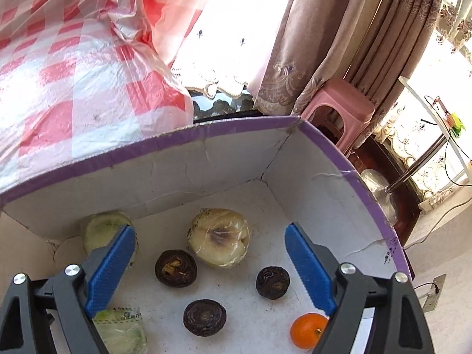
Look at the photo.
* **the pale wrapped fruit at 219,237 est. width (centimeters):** 6
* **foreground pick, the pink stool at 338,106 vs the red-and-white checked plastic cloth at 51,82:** red-and-white checked plastic cloth
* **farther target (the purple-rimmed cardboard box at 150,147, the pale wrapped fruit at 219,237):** pale wrapped fruit
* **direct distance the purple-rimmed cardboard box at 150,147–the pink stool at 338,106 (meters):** 0.92
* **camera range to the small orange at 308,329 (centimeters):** 15
